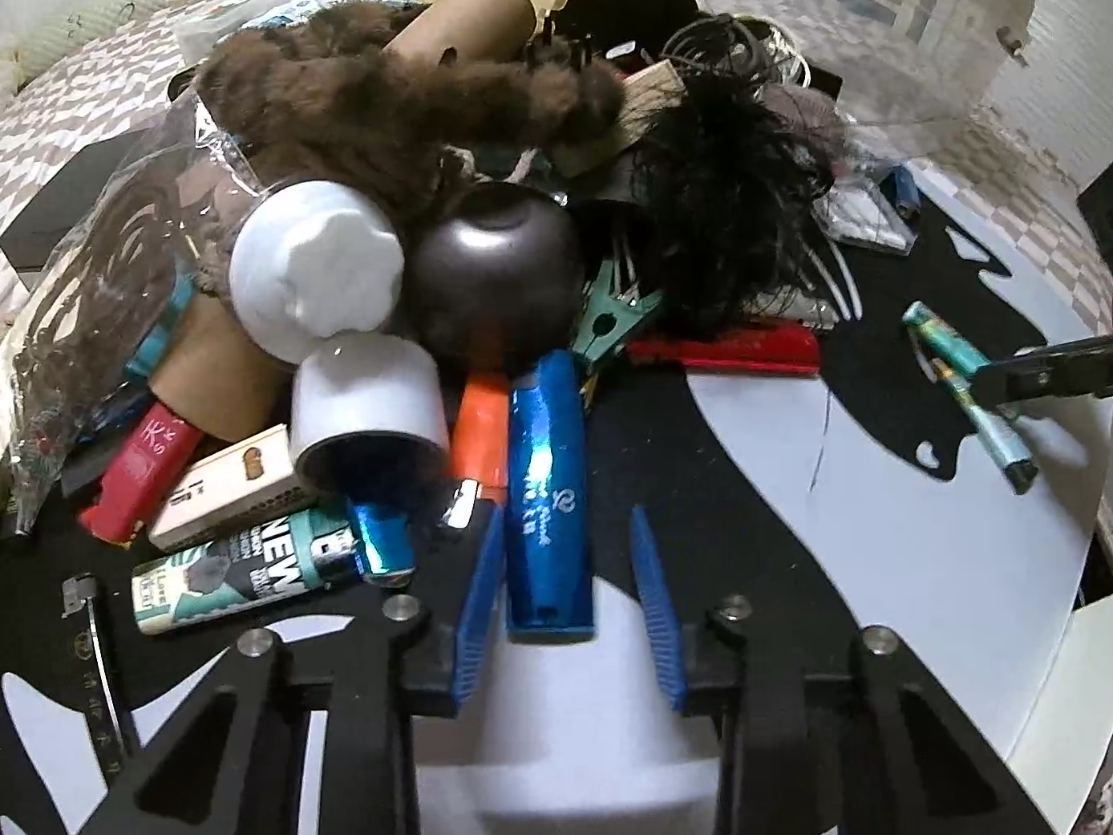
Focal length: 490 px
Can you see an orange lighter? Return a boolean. true
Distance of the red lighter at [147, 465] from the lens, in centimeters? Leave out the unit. 10.3
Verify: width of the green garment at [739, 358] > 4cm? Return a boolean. not in the image
